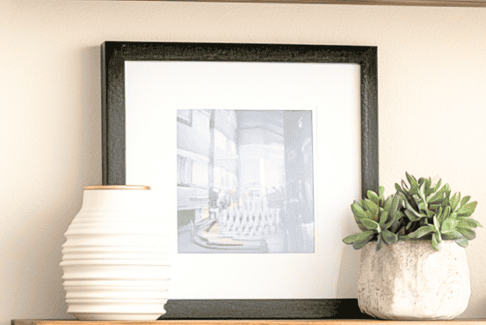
Question: From the camera's point of view, is the framed photograph more than 0.8 m away?
Answer: Yes

Question: What's the depth to the white ceramic vase at column 118, row 255? (Unit: metres) Reply in plain English.
Answer: The white ceramic vase at column 118, row 255 is at a depth of 1.74 m.

Question: Kindly provide the distance between the white ceramic vase at column 118, row 255 and the framed photograph at column 248, row 166. (Unit: metres) Reply in plain English.
Answer: The actual distance between the white ceramic vase at column 118, row 255 and the framed photograph at column 248, row 166 is close to 0.19 m.

Question: Find the real distance, not the image one, between the point at column 478, row 12 and the point at column 164, row 55. (Unit: metres) Reply in plain English.
Answer: The direct distance between the point at column 478, row 12 and the point at column 164, row 55 works out to 0.35 m.

Question: Give the depth of the point at column 164, row 55 relative to the camera. (Unit: metres) Reply in plain English.
Answer: The point at column 164, row 55 lies at roughly 1.85 m from the camera.

Question: Any idea how far the point at column 378, row 56 is from the point at column 229, row 221? (Unit: metres) Reply in plain English.
Answer: In the real scene, the point at column 378, row 56 and the point at column 229, row 221 are separated by 0.25 m, point to point.

Question: What's the depth to the point at column 378, row 56? (Unit: metres) Reply in plain English.
Answer: The point at column 378, row 56 has a depth from the camera of 1.91 m.

Question: How far into the scene is the point at column 229, row 221, counting from the camera? (Unit: metres) Reply in plain English.
Answer: Seen from the camera, the point at column 229, row 221 lies at a depth of 1.85 m.

